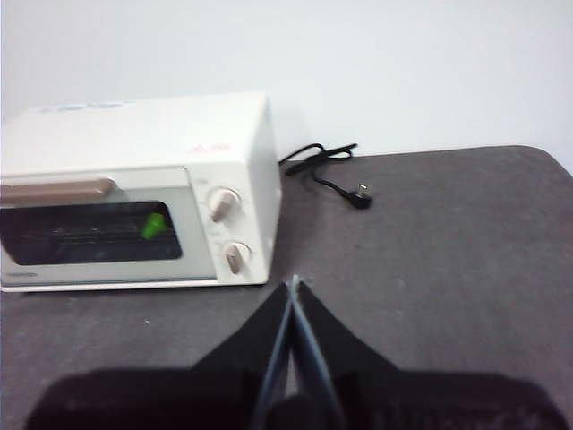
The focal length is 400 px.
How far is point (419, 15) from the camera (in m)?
0.66
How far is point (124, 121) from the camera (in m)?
0.52
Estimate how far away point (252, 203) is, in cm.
43.4
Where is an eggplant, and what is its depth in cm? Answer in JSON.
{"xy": [155, 226], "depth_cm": 47.8}
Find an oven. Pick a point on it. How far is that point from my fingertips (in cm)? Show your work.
Where the fingertips would meet: at (293, 291), depth ≈ 13.4 cm
Oven: at (134, 193), depth ≈ 43.5 cm
Forward = object depth - fingertip depth = 43.5 - 13.4 = 30.1 cm
Right of the fingertips ≈ -17.1 cm
Down from the fingertips ≈ -4.8 cm
Total distance = √(forward² + right² + down²) = √(30.1² + (-17.1)² + (-4.8)²) = 34.9 cm
